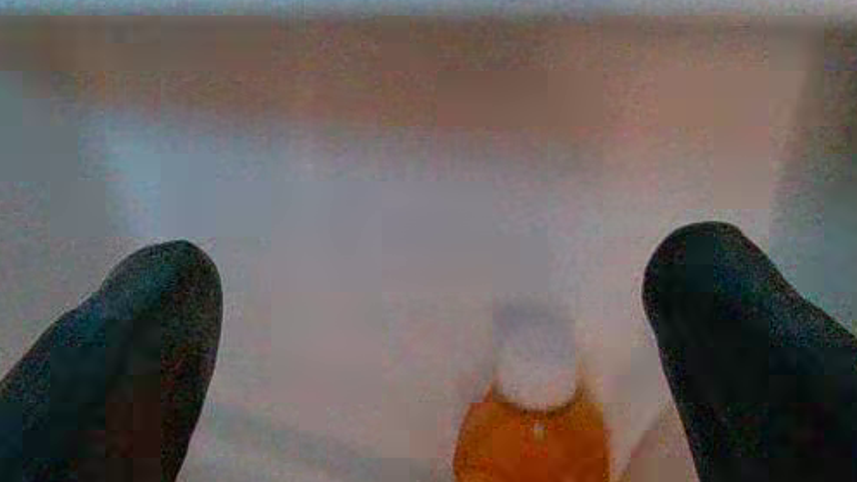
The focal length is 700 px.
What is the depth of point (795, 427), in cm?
6.7
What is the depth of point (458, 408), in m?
0.281
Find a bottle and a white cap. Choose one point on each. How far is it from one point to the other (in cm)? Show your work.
Bottle: at (533, 441), depth ≈ 22.8 cm
White cap: at (538, 351), depth ≈ 23.5 cm
Gap in the image plane ≈ 2.9 cm
Depth gap = 23.5 - 22.8 = 0.7 cm
Straight-line distance = sqrt(gap in the image plane^2 + depth gap^2) = sqrt(2.9^2 + 0.7^2) = 3.0 cm
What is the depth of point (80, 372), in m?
0.068
